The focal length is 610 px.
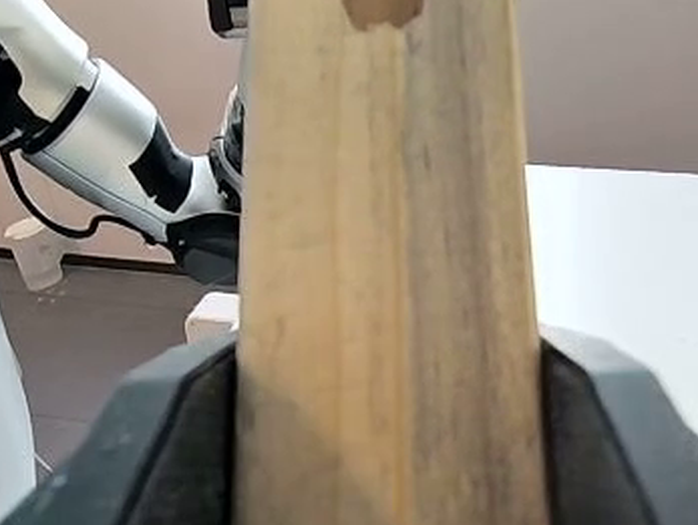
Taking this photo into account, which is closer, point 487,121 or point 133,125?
point 487,121

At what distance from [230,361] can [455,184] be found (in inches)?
1.63

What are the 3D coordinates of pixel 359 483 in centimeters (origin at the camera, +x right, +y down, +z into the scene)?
(0.1, 2.8, 7.7)

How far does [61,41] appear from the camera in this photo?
1.264ft

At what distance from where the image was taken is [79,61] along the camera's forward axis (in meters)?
0.396

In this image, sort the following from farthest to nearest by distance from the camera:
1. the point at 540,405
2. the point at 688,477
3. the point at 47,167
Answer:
the point at 47,167 > the point at 540,405 > the point at 688,477

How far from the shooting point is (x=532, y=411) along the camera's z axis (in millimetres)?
78

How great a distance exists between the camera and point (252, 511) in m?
0.079

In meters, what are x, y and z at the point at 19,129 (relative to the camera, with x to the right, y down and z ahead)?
(-0.193, -0.077, 0.393)

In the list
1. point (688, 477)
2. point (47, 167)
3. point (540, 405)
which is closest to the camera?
point (688, 477)

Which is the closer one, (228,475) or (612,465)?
(612,465)

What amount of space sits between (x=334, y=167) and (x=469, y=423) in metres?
0.043

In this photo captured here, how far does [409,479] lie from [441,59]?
2.51 inches

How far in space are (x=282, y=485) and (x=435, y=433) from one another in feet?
0.069

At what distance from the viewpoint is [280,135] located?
9.8 centimetres

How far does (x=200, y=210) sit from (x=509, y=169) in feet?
1.255

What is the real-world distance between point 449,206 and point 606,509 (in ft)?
0.153

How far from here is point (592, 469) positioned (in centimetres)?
6.6

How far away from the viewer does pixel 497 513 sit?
0.074 metres

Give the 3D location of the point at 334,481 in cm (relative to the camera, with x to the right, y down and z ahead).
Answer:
(-0.2, 2.8, 7.8)

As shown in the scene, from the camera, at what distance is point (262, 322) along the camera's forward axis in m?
0.088

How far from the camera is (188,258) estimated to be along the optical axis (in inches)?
18.02
